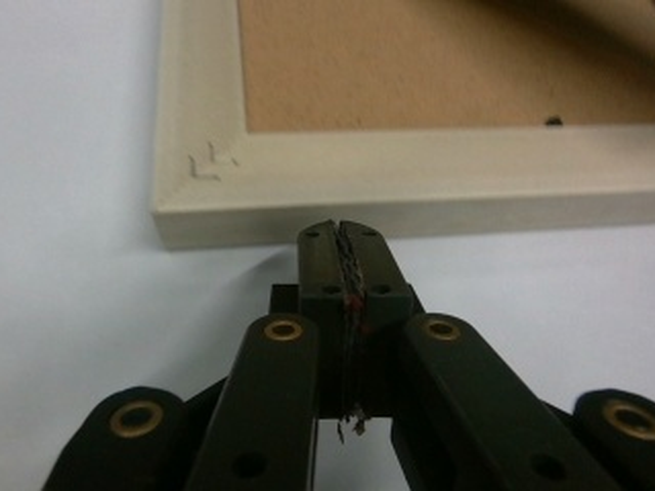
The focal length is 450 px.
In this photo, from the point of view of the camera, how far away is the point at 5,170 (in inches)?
6.42

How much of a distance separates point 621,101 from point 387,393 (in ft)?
0.621

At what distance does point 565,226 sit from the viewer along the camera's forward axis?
0.179 meters

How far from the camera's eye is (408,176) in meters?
0.153

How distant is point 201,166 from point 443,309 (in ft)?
0.315

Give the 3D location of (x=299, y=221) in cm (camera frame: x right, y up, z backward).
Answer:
(-0.9, 0.8, -14.8)

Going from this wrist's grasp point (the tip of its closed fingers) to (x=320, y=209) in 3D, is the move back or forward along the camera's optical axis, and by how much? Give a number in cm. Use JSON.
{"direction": "forward", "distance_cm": 2.9}

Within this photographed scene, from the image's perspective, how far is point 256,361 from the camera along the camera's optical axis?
6.6 centimetres

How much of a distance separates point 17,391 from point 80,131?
0.103 m

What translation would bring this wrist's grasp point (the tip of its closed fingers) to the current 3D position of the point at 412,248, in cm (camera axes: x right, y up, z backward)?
(3.0, 0.6, -5.2)

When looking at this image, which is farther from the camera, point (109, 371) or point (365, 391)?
point (109, 371)

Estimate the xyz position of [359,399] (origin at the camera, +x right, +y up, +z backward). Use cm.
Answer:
(0.6, -2.9, -8.3)

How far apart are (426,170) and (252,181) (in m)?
0.060

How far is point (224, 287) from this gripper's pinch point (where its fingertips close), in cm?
5.5

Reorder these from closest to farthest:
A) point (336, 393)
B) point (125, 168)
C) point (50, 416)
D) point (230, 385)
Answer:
point (230, 385) < point (336, 393) < point (50, 416) < point (125, 168)

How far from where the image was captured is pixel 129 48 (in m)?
0.200

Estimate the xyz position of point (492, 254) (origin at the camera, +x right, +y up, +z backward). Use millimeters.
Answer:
(61, -3, -170)

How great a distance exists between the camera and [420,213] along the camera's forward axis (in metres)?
0.155

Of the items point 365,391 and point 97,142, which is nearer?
point 365,391

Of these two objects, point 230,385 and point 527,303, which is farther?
point 527,303

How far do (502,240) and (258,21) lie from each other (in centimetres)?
14.3

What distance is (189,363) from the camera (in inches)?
5.51

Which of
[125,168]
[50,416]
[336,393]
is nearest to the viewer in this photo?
[336,393]

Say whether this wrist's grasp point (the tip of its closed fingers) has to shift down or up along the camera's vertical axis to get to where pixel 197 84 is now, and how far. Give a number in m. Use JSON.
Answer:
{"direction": "up", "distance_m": 0.069}

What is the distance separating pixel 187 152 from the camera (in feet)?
0.491

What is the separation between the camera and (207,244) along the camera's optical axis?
0.513ft

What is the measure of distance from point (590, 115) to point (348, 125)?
10.4 cm
